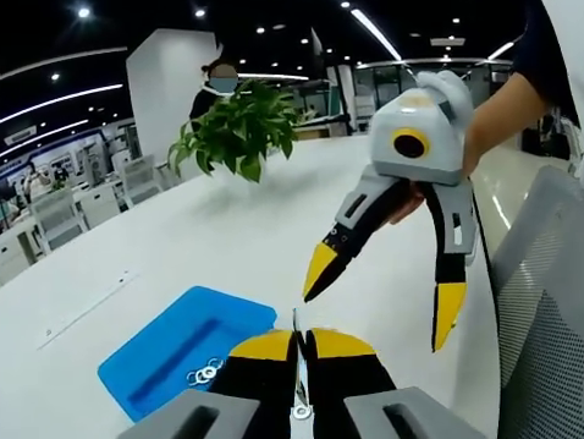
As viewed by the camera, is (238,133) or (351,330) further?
(238,133)

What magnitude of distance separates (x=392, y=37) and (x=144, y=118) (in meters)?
4.974

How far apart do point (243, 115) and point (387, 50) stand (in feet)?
18.982

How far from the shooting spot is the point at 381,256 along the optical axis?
0.374 meters

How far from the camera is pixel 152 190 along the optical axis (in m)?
2.618

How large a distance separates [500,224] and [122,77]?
598.7 cm

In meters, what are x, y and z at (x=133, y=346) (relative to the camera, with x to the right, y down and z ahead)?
(-0.165, 0.132, 0.207)

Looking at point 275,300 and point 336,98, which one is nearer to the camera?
point 275,300

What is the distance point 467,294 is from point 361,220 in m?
0.188

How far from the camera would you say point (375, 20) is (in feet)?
11.279

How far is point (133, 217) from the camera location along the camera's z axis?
0.844 meters

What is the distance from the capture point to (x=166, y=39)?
8.071 feet

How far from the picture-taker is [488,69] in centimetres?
392.5

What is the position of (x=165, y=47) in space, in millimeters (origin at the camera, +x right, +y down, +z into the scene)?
(-1659, -2211, 2487)

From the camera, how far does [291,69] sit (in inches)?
197.02

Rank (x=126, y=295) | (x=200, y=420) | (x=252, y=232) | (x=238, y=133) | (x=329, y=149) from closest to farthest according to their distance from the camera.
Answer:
(x=200, y=420) → (x=126, y=295) → (x=252, y=232) → (x=238, y=133) → (x=329, y=149)

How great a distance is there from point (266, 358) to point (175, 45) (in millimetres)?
3766

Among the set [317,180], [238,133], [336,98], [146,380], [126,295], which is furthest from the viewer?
[336,98]

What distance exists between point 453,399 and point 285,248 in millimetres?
353

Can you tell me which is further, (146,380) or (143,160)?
(143,160)

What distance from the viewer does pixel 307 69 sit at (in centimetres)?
495.1

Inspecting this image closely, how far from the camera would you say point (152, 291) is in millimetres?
380

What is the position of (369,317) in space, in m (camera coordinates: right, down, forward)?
(0.087, 0.111, 0.267)
